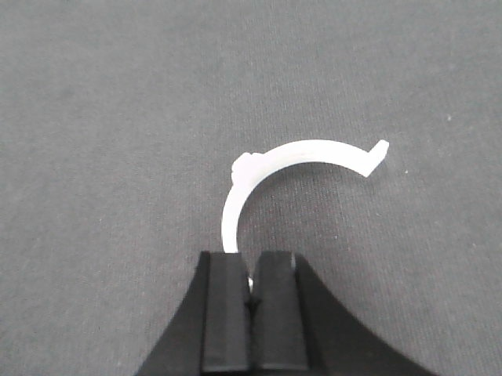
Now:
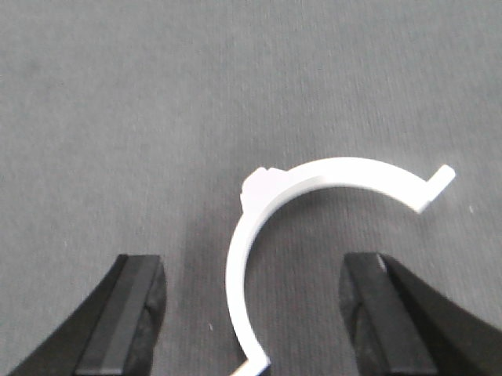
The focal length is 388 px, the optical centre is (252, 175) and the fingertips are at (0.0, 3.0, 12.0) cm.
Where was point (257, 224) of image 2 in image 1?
[244, 195]
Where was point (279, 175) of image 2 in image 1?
[259, 157]
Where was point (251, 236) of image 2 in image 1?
[240, 204]
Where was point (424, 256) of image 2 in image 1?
[371, 208]
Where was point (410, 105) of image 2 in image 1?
[360, 100]
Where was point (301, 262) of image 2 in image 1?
[279, 220]
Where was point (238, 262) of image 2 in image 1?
[231, 222]
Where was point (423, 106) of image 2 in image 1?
[369, 100]
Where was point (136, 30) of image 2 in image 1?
[147, 60]
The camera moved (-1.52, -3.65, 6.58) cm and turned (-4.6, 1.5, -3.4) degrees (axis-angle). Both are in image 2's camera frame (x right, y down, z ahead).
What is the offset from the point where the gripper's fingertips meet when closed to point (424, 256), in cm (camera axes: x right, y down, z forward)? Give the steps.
In image 1: (371, 208)
Lens distortion: small
Without the rotation = (371, 208) rotated by (4.6, -1.5, 3.4) degrees = (358, 183)
Disparity in y = 183 − 256 = -73 px
Pixels from centre = 183 − 175 = 8 px
Depth = (focal length × move down − pixels from centre × move ahead) ÷ disparity = (388 × (-3.65) − 8 × 6.58) ÷ (-73) = (-1416.2 − 52.64) ÷ (-73) = -1468.84 ÷ (-73) = 20.1 cm
Right of the camera = (x − centre x) × depth ÷ focal length = (424 − 252) × 20.1 ÷ 388 = 8.9 cm
Down from the camera = (y − centre y) × depth ÷ focal length = (256 − 175) × 20.1 ÷ 388 = 4.2 cm
Offset = (right, down, depth) − fingertips = (8.9, 4.2, 20.1) − (0.0, 3.0, 12.0) = (8.9, 1.2, 8.1) cm
Between the fingers? no
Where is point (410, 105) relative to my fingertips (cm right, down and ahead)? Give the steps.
In image 1: (360, 100)
Lens distortion: small
Without the rotation = (360, 100) rotated by (4.6, -1.5, 3.4) degrees = (356, 74)
Disparity in x = 356 − 410 = -54 px
Pixels from centre = 356 − 252 = 104 px
Depth = (focal length × move right − pixels from centre × move ahead) ÷ disparity = (388 × (-1.52) − 104 × 6.58) ÷ (-54) = (-589.76 − 684.32) ÷ (-54) = -1274.08 ÷ (-54) = 23.6 cm
Right of the camera = (x − centre x) × depth ÷ focal length = (410 − 252) × 23.6 ÷ 388 = 9.6 cm
Down from the camera = (y − centre y) × depth ÷ focal length = (105 − 175) × 23.6 ÷ 388 = -4.3 cm
Offset = (right, down, depth) − fingertips = (9.6, -4.3, 23.6) − (0.0, 3.0, 12.0) = (9.6, -7.3, 11.6) cm
Between the fingers? no
